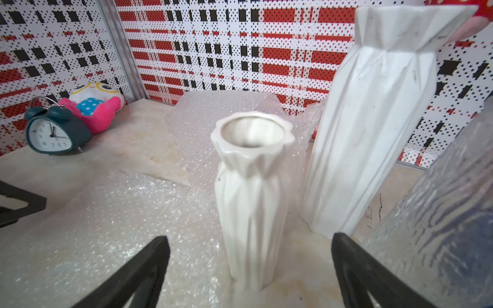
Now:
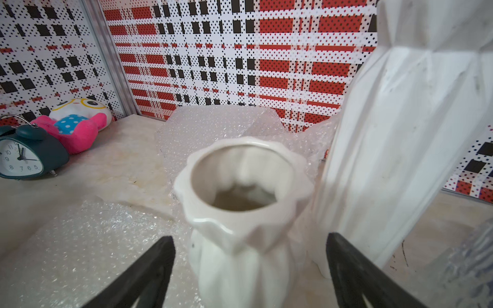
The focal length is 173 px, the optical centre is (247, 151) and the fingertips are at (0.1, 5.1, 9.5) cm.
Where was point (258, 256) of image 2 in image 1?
[261, 179]
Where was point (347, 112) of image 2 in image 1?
[331, 95]
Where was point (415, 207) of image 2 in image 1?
[378, 168]
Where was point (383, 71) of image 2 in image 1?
[355, 64]
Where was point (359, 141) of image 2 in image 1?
[338, 117]
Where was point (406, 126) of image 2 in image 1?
[368, 106]
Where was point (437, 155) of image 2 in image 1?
[390, 127]
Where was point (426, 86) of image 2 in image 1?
[381, 77]
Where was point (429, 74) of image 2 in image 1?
[383, 67]
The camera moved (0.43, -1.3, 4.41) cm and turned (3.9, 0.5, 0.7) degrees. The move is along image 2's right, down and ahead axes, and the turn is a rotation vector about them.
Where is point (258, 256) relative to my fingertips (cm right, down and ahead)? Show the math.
Match in image 1: (261, 179)
Lens distortion: small
Without the rotation = (261, 179) rotated by (-3.9, -0.5, -0.7) degrees = (260, 191)
Disparity in y = 191 - 256 = -65 px
Pixels from centre = 191 - 151 = 40 px
Depth = (focal length · move down - pixels from centre · move ahead) / disparity = (173 · (-1.3) - 40 · 4.41) / (-65) = (-224.9 - 176.4) / (-65) = -401.3 / (-65) = 6.2 cm
Right of the camera ≈ 0.4 cm
Down from the camera ≈ 3.5 cm
From the fingertips = (right, down, depth) - fingertips = (0.4, 3.5, 6.2) - (0.1, 5.1, 9.5) = (0.3, -1.6, -3.3) cm
Would the fingertips close on that exact spot? no
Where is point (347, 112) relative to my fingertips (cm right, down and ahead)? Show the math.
Match in image 1: (331, 95)
Lens distortion: small
Without the rotation = (331, 95) rotated by (-3.9, -0.5, -0.7) degrees = (327, 107)
Disparity in x = 327 - 347 = -20 px
Pixels from centre = 327 - 247 = 80 px
Depth = (focal length · move right - pixels from centre · move ahead) / disparity = (173 · 0.43 - 80 · 4.41) / (-20) = (74.39 - 352.8) / (-20) = -278.41 / (-20) = 13.9 cm
Right of the camera = (x - centre x) · depth / focal length = (347 - 247) · 13.9 / 173 = 8.0 cm
Down from the camera = (y - centre y) · depth / focal length = (112 - 151) · 13.9 / 173 = -3.1 cm
From the fingertips = (right, down, depth) - fingertips = (8.0, -3.1, 13.9) - (0.1, 5.1, 9.5) = (7.9, -8.2, 4.4) cm
Would the fingertips close on that exact spot? no
